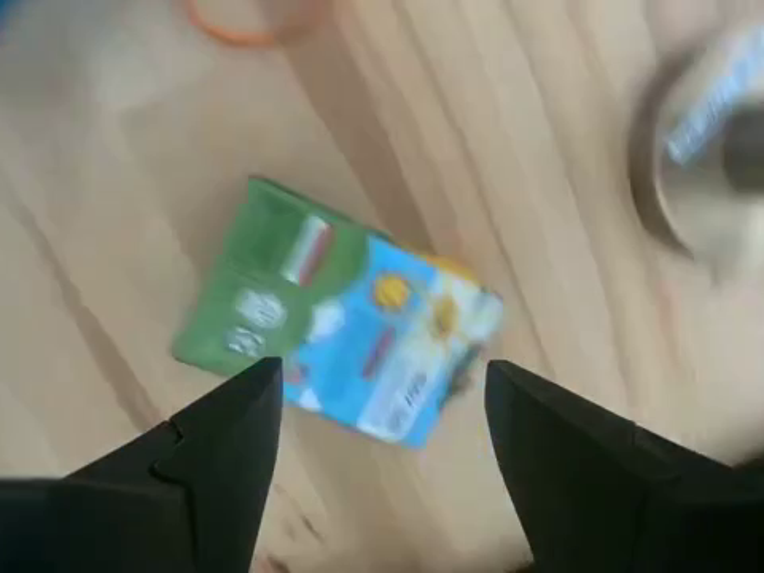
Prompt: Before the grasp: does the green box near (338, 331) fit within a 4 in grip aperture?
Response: Yes

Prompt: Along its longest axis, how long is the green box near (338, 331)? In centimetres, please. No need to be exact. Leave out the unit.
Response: 11

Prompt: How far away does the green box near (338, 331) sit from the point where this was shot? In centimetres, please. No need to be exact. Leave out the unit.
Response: 19

